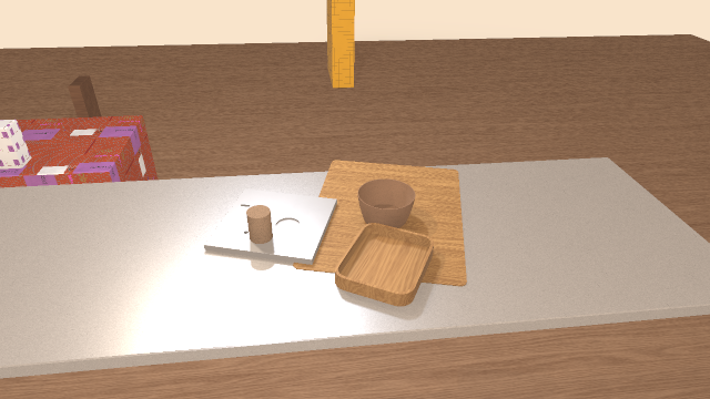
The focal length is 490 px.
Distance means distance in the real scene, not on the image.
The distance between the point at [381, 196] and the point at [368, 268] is 23.1 cm.
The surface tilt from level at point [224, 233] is 0 degrees.
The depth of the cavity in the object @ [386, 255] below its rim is 2.3 cm.
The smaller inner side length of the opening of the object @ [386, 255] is 13.7 cm.
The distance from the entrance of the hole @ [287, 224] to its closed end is 0.4 cm.
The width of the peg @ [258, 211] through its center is 4.6 cm.
